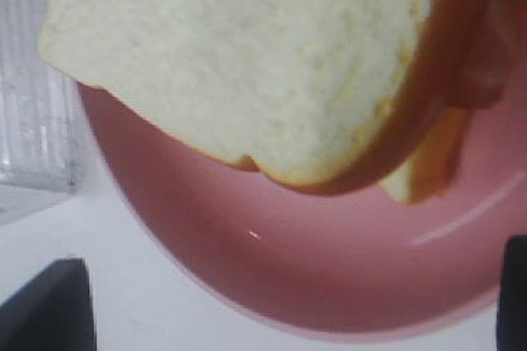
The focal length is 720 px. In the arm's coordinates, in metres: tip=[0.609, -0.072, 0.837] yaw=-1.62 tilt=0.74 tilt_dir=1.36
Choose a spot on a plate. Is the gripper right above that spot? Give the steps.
Plate: at (360, 265)
Spot straight below the gripper: (513, 168)
Offset right in the image ≈ -0.039 m
Offset up in the image ≈ -0.038 m
Image right, in the arm's axes = (cos(yaw), sin(yaw)) = (cos(-1.62), sin(-1.62)) = (-0.049, -0.999)
Image up, in the arm's axes = (-sin(yaw), cos(yaw)) = (0.999, -0.049)
Move = offset right × image right + offset up × image up = -0.039 × (-0.049, -0.999) + (-0.038) × (0.999, -0.049) = (-0.036, 0.041) m
Target = tip + move = (0.609, -0.072) + (-0.036, 0.041) = (0.573, -0.031) m
Length of the move = √((-0.036)² + 0.041²) = 0.055 m
Lined up (within 0.02 m)? 0.055 ≥ 0.02, so no
